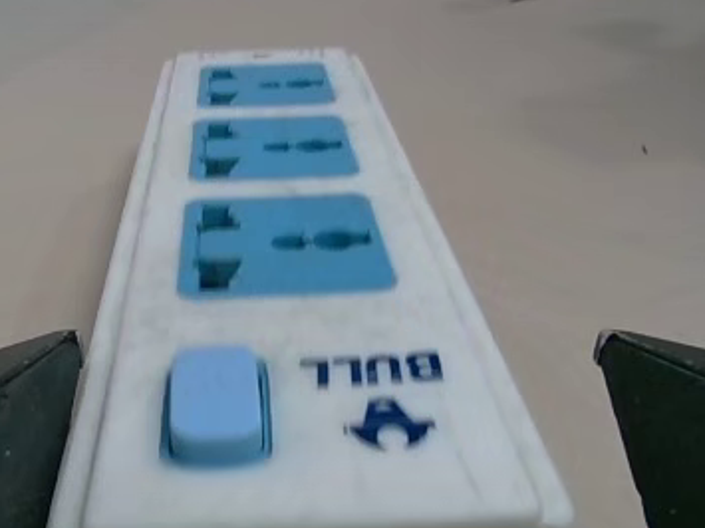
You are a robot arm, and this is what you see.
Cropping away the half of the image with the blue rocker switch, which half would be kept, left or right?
right

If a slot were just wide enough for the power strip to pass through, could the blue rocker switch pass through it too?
yes

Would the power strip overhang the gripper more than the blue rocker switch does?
yes

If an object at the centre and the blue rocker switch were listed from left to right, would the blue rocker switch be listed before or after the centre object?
before

